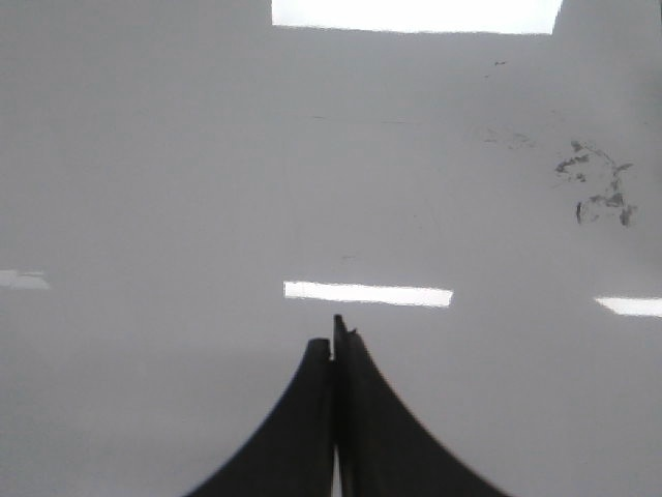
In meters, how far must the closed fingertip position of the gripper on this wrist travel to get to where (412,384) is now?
0.23

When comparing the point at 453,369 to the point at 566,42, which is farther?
the point at 566,42

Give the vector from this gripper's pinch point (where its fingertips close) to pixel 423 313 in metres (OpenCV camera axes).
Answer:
(0.060, 0.019, 0.220)

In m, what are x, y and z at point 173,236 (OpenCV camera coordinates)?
(-0.105, 0.000, 0.346)

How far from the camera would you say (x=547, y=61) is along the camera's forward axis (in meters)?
0.36

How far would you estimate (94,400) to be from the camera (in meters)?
0.33

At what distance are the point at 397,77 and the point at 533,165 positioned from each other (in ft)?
0.37

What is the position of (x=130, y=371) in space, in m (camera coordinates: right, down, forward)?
(-0.127, 0.087, 0.330)

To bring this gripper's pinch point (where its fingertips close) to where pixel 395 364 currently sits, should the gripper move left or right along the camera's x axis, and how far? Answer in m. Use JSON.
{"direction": "right", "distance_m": 0.041}

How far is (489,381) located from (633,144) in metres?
0.19

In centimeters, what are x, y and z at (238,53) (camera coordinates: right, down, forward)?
(-6.4, -13.1, 36.8)

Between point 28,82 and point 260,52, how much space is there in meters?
0.17

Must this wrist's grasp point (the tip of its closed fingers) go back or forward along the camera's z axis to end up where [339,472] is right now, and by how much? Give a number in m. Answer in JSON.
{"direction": "back", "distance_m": 0.023}

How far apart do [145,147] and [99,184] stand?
0.04 meters

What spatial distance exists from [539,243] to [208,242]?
0.22m

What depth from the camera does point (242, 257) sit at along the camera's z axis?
13.51 inches

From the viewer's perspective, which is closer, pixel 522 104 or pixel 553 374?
pixel 553 374

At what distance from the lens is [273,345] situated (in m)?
0.33

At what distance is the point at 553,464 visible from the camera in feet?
1.05

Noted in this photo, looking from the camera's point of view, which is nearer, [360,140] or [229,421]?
[229,421]

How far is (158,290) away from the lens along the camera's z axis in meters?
0.34

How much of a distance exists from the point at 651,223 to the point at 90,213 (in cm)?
37.8

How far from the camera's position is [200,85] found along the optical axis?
1.193ft

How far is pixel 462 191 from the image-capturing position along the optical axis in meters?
0.35

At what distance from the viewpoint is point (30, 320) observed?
0.34 meters
